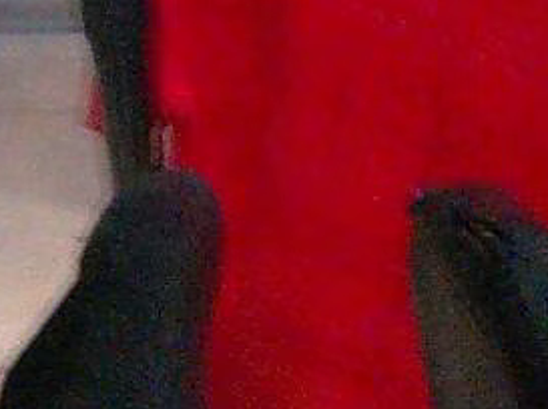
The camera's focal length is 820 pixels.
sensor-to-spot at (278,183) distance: 16.3 inches
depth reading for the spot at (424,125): 13.1 inches
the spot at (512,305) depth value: 2.8 inches
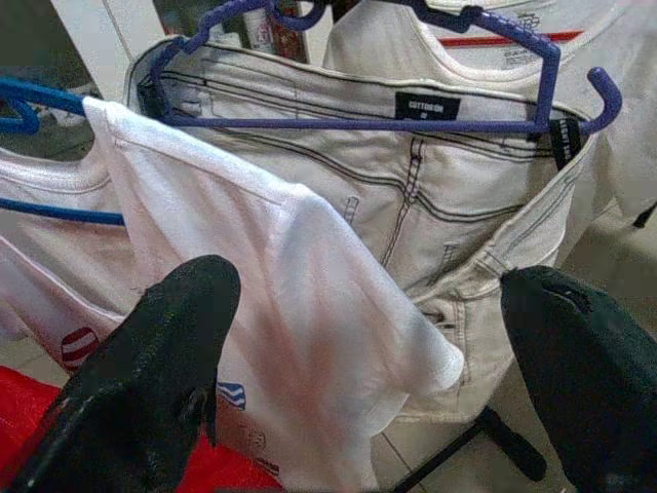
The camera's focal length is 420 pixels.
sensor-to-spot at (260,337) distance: 10.9 inches
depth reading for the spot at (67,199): 9.8 inches
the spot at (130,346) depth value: 2.5 inches
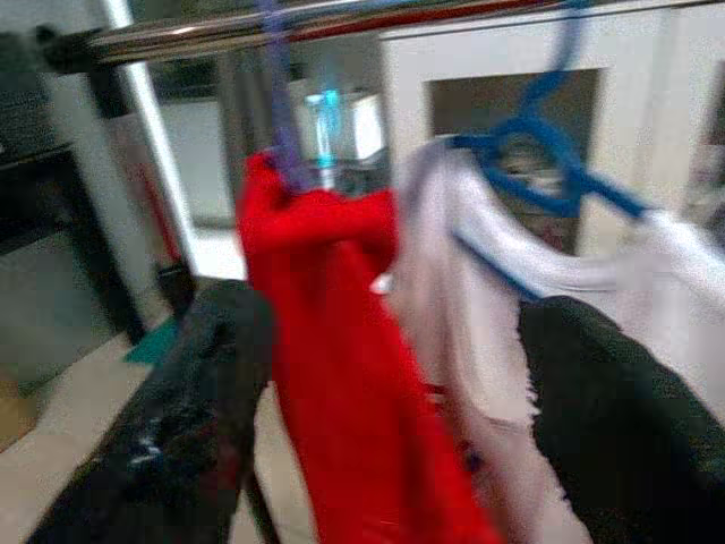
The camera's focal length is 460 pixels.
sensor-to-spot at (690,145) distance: 24.9 inches
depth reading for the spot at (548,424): 3.5 inches
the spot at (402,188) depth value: 14.6 inches
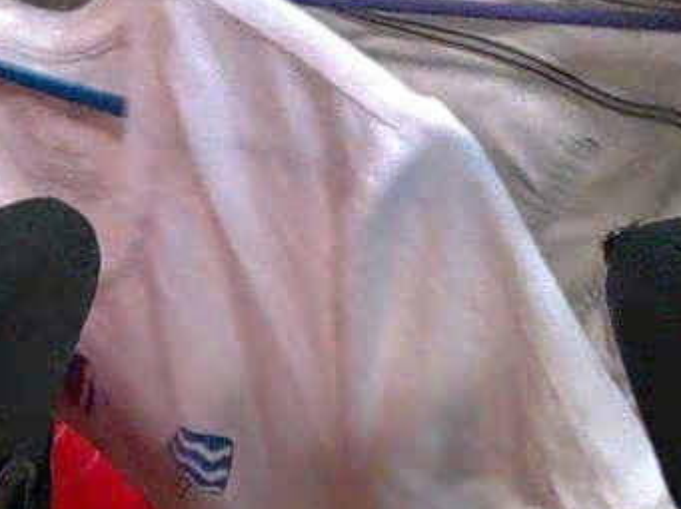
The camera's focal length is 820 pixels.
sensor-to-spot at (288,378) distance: 12.7 inches
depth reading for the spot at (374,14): 14.8 inches
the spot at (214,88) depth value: 9.9 inches
